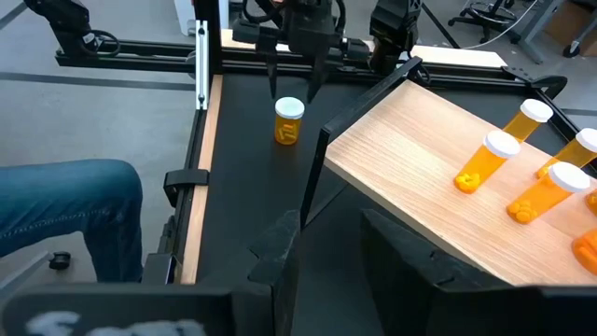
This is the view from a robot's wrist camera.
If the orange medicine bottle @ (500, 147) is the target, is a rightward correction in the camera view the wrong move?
no
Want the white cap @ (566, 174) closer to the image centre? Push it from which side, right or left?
right
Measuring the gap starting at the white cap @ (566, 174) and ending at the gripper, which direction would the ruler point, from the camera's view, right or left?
left
